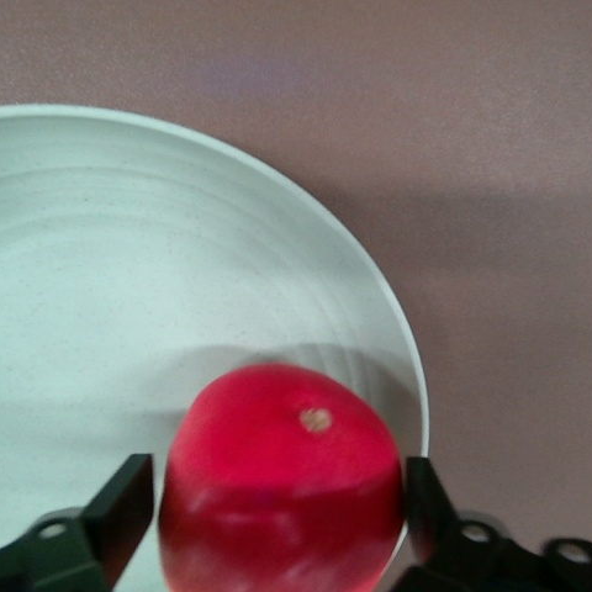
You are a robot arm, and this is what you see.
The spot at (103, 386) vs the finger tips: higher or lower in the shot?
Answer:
higher
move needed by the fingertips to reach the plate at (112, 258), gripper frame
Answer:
58 mm to the left, 73 mm up, 8 mm forward
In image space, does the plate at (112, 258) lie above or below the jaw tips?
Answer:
above
